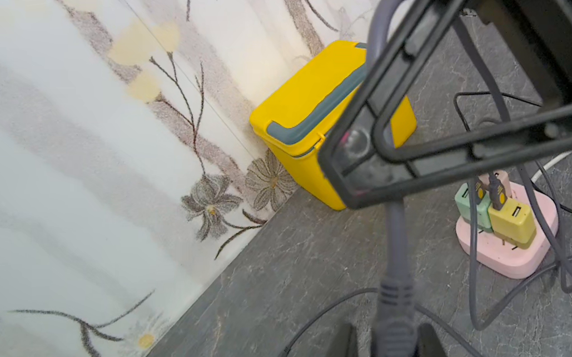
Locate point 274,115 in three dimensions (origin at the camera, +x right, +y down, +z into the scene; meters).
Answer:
(-0.012, -0.088, 0.563)

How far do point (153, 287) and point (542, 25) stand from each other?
65.7 centimetres

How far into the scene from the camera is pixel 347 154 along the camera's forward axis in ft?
0.278

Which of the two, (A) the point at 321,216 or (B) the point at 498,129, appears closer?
(B) the point at 498,129

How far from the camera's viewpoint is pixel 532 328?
341mm

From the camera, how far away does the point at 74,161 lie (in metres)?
0.559

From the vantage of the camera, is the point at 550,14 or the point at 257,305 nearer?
the point at 550,14

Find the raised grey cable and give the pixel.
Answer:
(396, 241)

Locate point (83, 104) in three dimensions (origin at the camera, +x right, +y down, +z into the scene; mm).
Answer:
(-247, -93, 545)

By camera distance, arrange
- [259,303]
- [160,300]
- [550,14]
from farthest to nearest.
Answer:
[160,300] > [259,303] > [550,14]

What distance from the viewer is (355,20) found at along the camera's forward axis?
71.6cm

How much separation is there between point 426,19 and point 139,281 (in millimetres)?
634

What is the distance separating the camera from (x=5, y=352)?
579 mm

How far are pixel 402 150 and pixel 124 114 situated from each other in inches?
21.66

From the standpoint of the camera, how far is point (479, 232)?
401 mm

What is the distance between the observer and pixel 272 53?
0.653 m

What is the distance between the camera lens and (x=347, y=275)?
0.508 m

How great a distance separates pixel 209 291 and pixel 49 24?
39.3 cm
